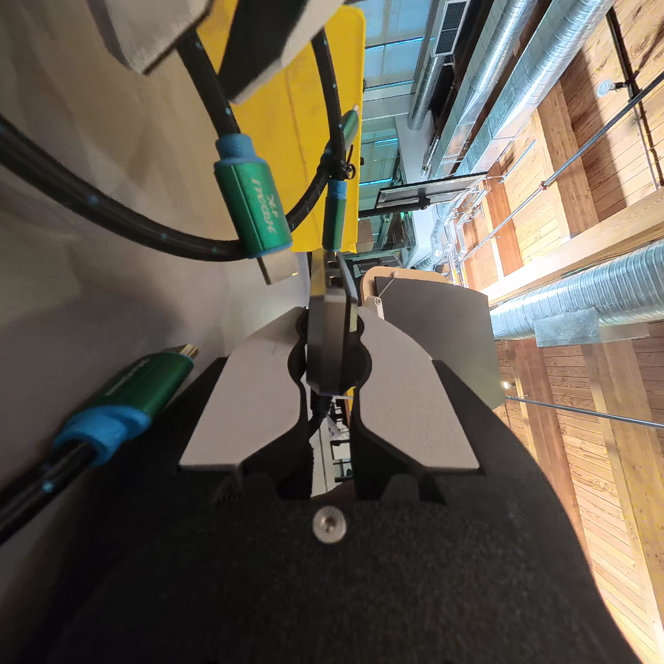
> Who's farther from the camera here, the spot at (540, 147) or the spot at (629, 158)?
the spot at (540, 147)
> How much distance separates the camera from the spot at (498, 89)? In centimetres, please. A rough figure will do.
379 cm
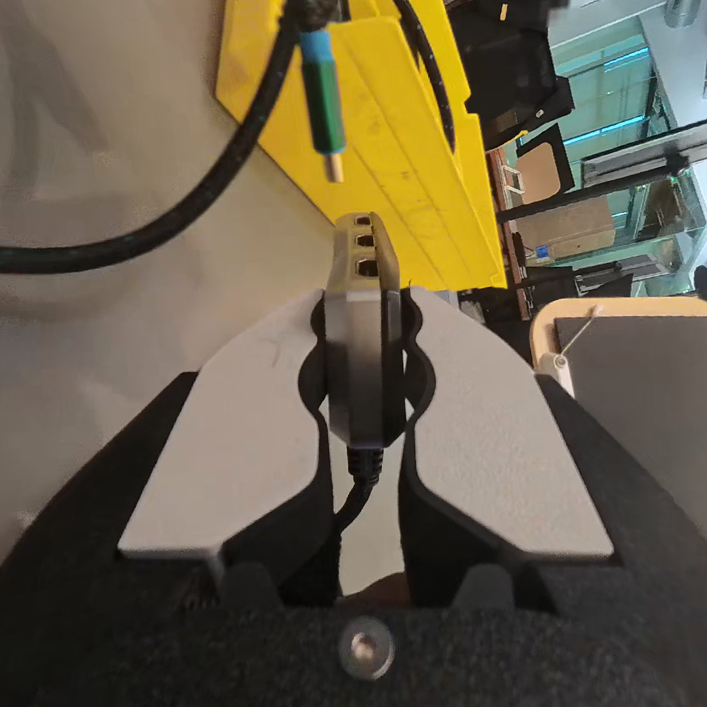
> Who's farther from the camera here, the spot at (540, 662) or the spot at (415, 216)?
the spot at (415, 216)
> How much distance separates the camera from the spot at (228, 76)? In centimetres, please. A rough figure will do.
23 cm
